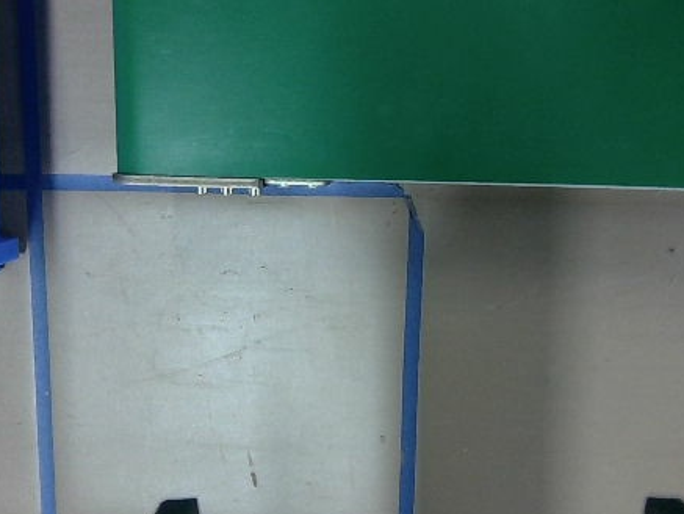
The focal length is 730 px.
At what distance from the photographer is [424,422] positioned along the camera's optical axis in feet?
1.563

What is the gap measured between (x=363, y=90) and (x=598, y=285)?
20.1 cm

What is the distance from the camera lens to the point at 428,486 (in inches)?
19.04

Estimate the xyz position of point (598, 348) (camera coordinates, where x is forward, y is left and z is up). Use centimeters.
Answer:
(46.2, -16.5, -5.9)

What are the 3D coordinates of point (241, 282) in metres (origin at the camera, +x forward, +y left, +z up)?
(0.468, 0.064, -0.017)

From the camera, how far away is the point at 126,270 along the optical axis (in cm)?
47.1

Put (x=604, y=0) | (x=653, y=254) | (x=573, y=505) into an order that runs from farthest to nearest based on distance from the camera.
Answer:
1. (x=573, y=505)
2. (x=653, y=254)
3. (x=604, y=0)

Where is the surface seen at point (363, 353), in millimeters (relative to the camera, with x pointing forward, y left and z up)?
(471, -14, -62)

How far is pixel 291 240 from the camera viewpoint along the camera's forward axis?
0.461m

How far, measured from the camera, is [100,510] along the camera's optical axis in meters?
0.499

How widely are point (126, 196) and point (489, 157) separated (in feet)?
0.754

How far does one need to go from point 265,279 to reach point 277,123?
123 mm

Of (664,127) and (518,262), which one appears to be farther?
(518,262)

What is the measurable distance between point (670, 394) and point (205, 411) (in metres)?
0.304

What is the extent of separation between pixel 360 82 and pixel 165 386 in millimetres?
241

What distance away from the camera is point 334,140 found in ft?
1.241

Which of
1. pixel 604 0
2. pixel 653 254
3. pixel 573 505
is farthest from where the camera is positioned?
pixel 573 505

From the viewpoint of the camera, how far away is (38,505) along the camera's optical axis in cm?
50.1

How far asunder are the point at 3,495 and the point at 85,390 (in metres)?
0.096

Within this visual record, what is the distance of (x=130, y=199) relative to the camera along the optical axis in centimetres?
46.3

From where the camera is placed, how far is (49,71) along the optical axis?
0.451 metres

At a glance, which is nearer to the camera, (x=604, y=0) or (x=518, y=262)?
(x=604, y=0)

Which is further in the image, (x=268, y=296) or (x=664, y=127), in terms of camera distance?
(x=268, y=296)
